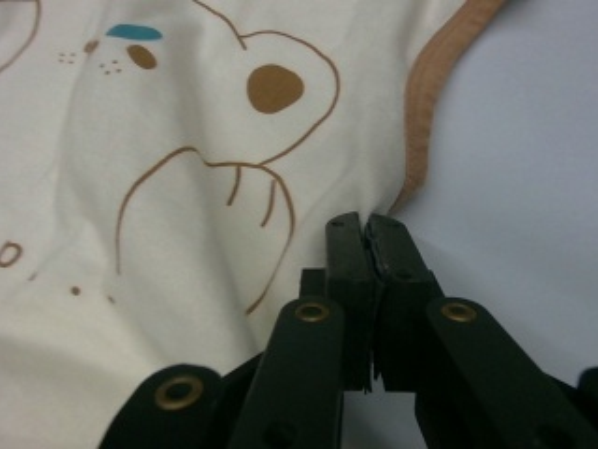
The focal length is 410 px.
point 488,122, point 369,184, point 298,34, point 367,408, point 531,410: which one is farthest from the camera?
point 298,34

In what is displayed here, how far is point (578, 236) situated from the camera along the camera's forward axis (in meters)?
0.114

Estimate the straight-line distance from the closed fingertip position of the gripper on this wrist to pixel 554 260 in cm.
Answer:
5.7

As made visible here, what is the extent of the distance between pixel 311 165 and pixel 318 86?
36 millimetres

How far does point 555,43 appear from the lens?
0.479ft

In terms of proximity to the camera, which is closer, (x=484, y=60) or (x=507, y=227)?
(x=507, y=227)

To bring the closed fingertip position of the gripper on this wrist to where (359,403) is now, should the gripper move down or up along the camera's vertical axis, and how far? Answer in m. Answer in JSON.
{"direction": "down", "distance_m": 0.033}

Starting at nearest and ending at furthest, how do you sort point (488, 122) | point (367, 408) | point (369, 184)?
point (367, 408)
point (369, 184)
point (488, 122)

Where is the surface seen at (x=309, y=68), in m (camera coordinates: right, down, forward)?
(0.004, -0.056, 0.147)

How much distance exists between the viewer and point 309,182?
11.7cm

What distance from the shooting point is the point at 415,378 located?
7.6cm

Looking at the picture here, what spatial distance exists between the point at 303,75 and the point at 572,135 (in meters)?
0.094

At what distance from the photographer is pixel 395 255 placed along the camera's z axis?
82 mm

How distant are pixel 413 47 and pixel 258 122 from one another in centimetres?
6.5

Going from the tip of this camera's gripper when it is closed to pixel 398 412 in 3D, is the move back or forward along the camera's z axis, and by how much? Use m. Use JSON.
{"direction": "back", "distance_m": 0.023}

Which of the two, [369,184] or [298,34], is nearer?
[369,184]

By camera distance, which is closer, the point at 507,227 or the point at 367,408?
the point at 367,408

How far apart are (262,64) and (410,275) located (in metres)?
0.109

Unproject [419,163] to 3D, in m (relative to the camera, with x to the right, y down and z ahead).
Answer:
(0.039, -0.020, 0.129)

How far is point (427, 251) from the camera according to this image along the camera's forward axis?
11.7cm

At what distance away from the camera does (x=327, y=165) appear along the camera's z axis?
4.67 inches

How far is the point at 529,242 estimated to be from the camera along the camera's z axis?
0.115 m

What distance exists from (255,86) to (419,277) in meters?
0.101

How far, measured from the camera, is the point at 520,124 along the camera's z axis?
13.3cm

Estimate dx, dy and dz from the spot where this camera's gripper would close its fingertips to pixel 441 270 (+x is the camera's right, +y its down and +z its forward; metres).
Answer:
(0.024, 0.007, 0.003)

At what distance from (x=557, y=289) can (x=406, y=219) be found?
0.047m

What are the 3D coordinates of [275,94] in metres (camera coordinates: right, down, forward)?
(-0.008, -0.045, 0.143)
